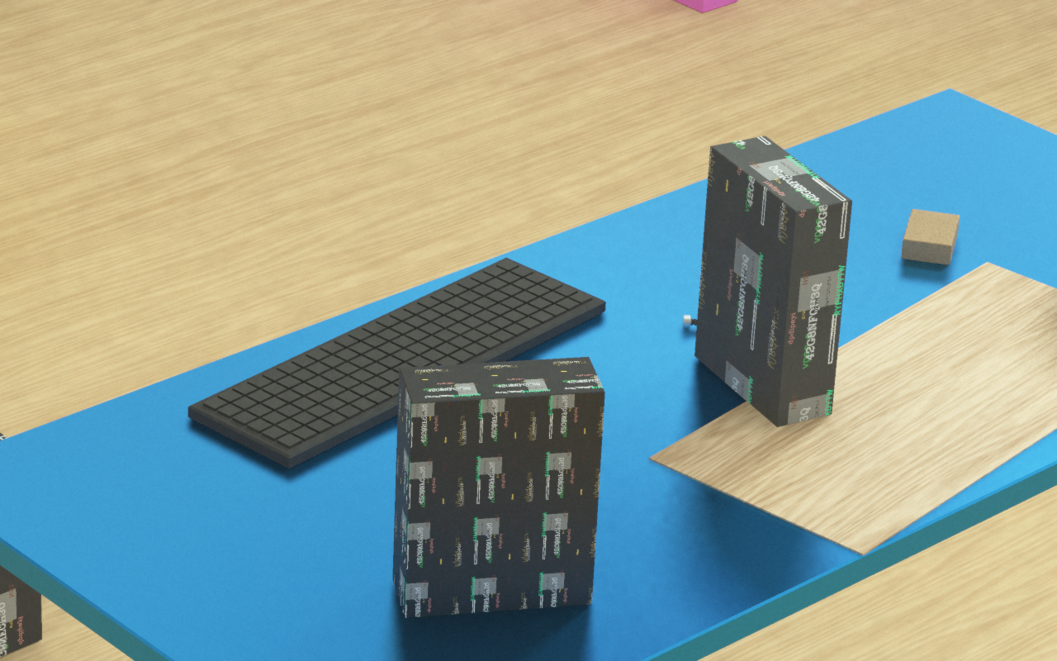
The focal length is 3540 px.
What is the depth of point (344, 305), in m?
5.234
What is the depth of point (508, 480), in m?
2.899
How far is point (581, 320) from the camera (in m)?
3.415
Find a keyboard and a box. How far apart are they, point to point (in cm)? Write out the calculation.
Keyboard: pixel (372, 353), depth ≈ 331.2 cm
Box: pixel (496, 486), depth ≈ 289.9 cm
Difference across the image ≈ 16.0 cm
Depth difference = 331.2 − 289.9 = 41.3 cm
Distance = √(difference across the image² + depth difference²) = √(16.0² + 41.3²) = 44.3 cm
